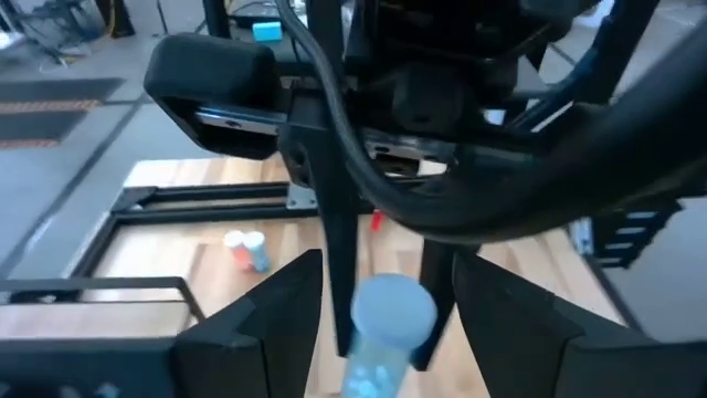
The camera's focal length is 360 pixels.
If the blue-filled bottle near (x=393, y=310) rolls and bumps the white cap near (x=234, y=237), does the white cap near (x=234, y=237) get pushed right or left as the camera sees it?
left

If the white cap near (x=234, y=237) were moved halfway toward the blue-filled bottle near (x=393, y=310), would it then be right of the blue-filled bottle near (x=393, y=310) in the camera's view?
no

